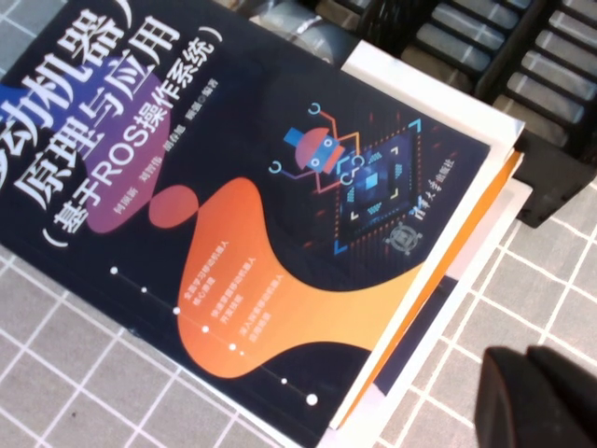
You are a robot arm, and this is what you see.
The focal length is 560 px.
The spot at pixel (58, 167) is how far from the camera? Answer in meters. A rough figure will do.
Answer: 0.29 m or so.
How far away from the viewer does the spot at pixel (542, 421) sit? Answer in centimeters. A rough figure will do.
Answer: I'd estimate 9 cm.
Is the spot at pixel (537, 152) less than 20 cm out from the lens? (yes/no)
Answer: No
